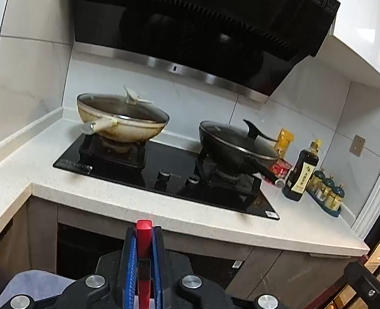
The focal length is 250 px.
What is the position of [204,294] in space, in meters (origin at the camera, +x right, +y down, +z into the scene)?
(0.006, 0.042, 0.067)

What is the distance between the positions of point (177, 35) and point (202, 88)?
29.0cm

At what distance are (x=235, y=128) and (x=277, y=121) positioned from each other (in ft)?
1.344

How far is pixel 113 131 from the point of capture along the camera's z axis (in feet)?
2.278

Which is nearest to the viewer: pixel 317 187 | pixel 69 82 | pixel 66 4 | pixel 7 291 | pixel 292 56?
pixel 7 291

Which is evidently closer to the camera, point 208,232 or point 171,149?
point 208,232

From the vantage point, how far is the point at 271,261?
2.451ft

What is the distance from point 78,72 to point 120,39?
267 mm

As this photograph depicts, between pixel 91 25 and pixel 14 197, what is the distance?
28.21 inches

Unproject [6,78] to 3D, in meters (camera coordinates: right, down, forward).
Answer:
(-0.470, -0.214, 0.494)

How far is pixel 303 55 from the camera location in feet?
2.698

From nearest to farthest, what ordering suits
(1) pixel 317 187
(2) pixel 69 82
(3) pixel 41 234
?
(3) pixel 41 234, (2) pixel 69 82, (1) pixel 317 187

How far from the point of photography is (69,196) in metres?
0.555

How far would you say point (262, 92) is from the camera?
1.055 meters

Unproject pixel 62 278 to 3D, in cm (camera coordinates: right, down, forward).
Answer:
(-24.4, 24.6, 39.3)

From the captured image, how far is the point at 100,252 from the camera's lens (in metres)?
0.655

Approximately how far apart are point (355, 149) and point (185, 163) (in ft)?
2.967

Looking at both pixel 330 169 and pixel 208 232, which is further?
pixel 330 169

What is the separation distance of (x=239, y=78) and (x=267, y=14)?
0.358m

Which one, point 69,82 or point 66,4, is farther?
point 69,82

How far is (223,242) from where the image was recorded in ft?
2.232

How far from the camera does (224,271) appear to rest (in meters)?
0.737

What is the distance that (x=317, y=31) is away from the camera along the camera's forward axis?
2.280 ft
